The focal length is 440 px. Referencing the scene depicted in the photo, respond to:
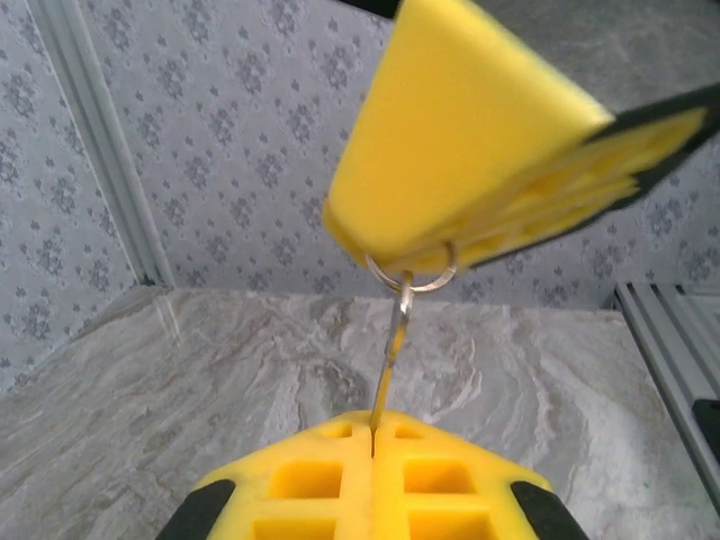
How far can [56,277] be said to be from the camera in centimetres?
60.2

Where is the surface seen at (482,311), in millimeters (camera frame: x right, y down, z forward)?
(158, 52, 560)

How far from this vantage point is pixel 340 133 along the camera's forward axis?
0.570m

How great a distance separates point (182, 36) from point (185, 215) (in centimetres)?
25.5

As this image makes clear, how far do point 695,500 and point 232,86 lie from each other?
2.097ft

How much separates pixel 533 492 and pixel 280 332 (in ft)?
1.691

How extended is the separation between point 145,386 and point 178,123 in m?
0.358

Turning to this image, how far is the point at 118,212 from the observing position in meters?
0.696

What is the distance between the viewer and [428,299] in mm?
595

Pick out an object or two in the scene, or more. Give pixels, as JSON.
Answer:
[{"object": "key", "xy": [392, 349]}]

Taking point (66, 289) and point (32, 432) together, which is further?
point (66, 289)

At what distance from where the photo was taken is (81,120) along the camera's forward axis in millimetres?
622

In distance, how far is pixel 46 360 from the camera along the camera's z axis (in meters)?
0.544

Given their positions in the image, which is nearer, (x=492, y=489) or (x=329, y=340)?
(x=492, y=489)

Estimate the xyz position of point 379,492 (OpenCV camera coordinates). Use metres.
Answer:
(0.003, 0.031, 0.061)

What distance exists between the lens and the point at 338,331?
55.2 centimetres

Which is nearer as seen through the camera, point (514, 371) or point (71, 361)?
point (514, 371)

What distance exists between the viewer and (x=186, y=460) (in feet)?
1.330
